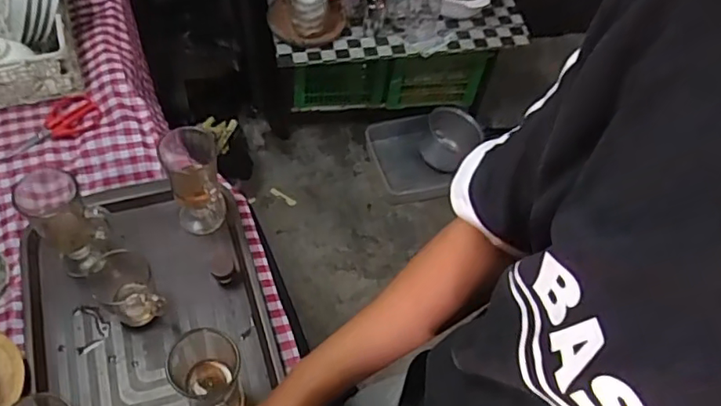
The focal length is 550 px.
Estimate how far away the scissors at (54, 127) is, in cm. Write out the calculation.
Edge pixels: (10, 153), (101, 110)
Real size across the view ≈ 15.1 cm
Size in pixels = sqrt((101 - 10)^2 + (153 - 110)^2) = 101 px
Depth = focal length * real size / size in pixels = 550 * 15.1 / 101 = 82.2 cm
